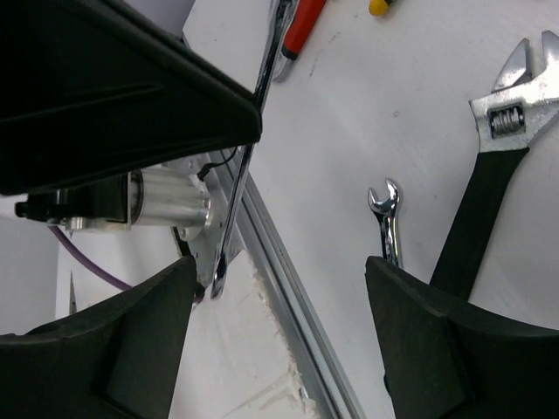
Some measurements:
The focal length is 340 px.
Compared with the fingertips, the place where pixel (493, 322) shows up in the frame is lower.
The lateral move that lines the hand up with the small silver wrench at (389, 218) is 0.075 metres right.
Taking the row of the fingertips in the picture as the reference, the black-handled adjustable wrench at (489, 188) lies above it.
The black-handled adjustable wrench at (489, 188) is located 0.127 metres from the end effector's fingertips.
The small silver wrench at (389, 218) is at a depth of 0.235 metres.
